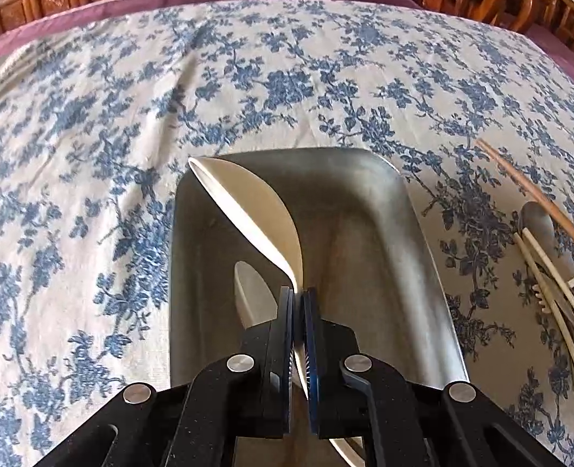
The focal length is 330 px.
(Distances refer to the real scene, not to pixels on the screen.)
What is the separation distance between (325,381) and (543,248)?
0.787 feet

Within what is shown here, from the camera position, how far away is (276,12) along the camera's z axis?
16.62 inches

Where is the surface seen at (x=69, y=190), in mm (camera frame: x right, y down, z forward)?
(-178, -32, 229)

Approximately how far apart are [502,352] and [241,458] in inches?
6.66

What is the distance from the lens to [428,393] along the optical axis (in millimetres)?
73

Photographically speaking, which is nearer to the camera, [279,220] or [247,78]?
[279,220]

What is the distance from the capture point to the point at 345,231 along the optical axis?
0.22 meters

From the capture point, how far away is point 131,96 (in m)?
0.29

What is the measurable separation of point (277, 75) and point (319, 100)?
6.0 cm

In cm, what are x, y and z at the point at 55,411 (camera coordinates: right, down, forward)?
(-13.9, 10.9, 14.3)

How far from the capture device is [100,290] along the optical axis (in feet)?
0.62

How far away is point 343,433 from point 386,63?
0.39 metres

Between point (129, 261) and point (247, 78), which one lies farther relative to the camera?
point (247, 78)

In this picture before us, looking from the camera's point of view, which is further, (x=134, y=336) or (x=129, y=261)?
(x=129, y=261)

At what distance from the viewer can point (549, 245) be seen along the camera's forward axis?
21.2 centimetres

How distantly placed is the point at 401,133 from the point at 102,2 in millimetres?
1116

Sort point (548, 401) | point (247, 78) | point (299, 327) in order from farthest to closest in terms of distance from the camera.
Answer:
point (247, 78) > point (548, 401) > point (299, 327)

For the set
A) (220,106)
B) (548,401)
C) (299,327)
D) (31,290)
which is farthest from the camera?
(220,106)

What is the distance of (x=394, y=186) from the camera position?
0.18m

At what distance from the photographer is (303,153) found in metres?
0.18

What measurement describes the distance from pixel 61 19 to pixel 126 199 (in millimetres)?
1064

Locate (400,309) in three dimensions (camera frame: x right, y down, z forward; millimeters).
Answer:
(68, 46, 190)

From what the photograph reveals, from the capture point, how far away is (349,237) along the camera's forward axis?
0.21m
